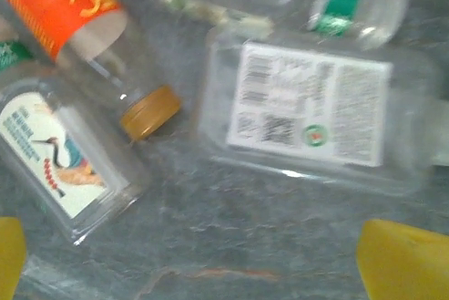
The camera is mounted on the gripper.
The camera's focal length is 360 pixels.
<question>Can you tell me whether the orange-labelled bottle or the gold cap at x=159, y=106 is smaller in real life?</question>
<answer>the gold cap</answer>
<question>The gold cap at x=159, y=106 stays put; if you carried the green label at x=3, y=54 there, would you move it right or left across the image?</question>
<answer>right</answer>
<question>The gold cap at x=159, y=106 stays where it is. Does the white label at x=307, y=104 need to be moved left or right to reach it?</question>
<answer>left</answer>
<question>Quick one: in the image, is the green label at x=3, y=54 down or up from the white label at x=307, y=104?</question>
<answer>up</answer>
<question>To place the orange-labelled bottle at the green label at x=3, y=54, which direction across the image would it travel, left or right?</question>
<answer>left</answer>
<question>Is the 10 centimetres opening of the gripper too small for the white label at x=307, y=104? Return a boolean.</question>
<answer>false</answer>
